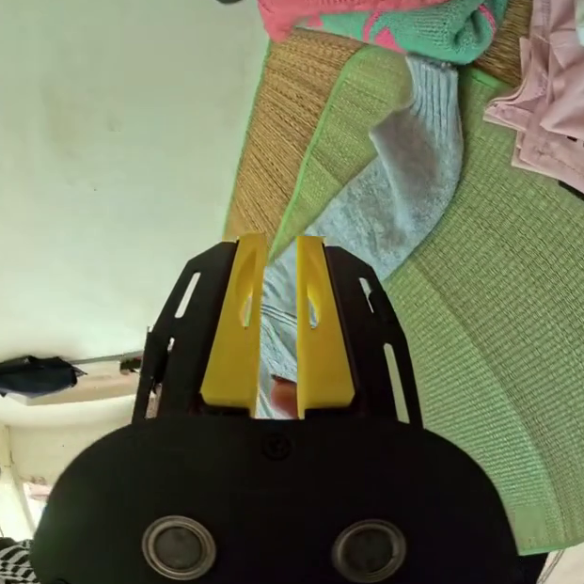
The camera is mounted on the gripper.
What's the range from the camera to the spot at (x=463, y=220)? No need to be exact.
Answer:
26 centimeters.
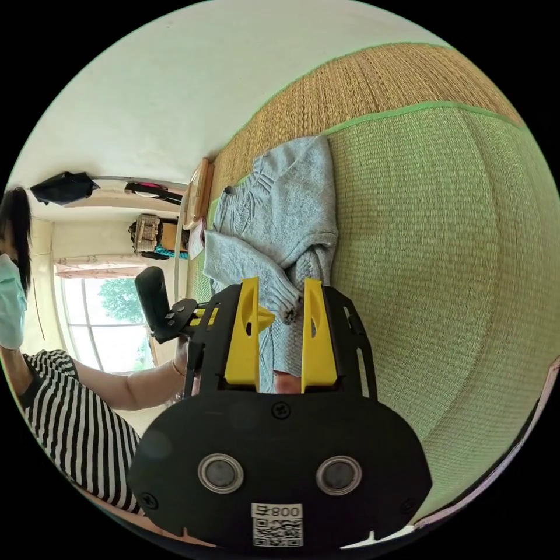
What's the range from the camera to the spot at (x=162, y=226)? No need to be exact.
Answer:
205 centimeters.
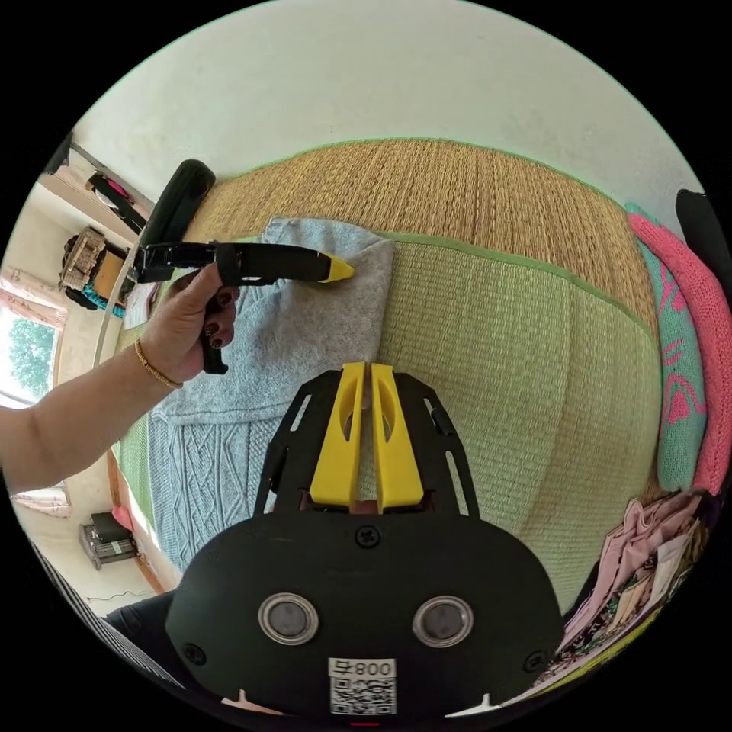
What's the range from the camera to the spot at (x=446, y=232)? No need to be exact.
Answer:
24 centimeters.
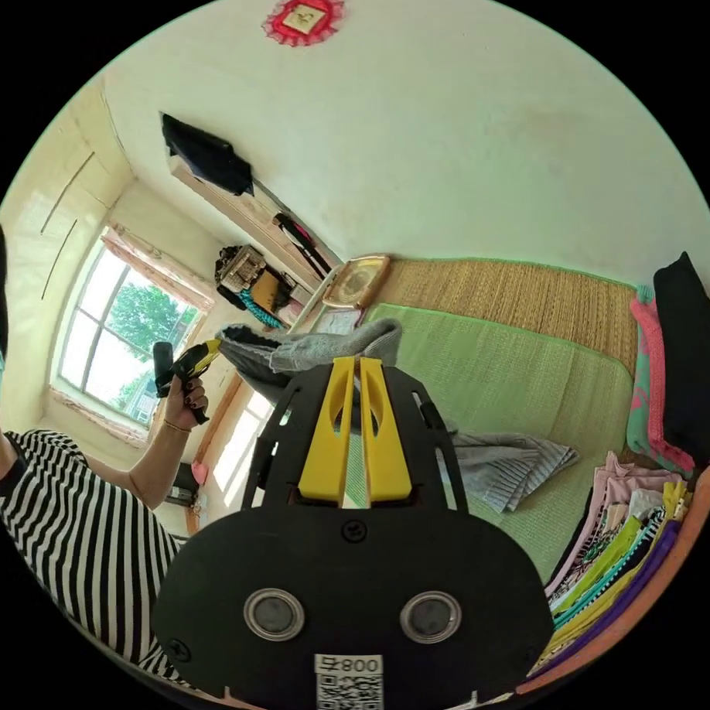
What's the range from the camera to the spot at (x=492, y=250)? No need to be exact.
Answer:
73 centimeters.
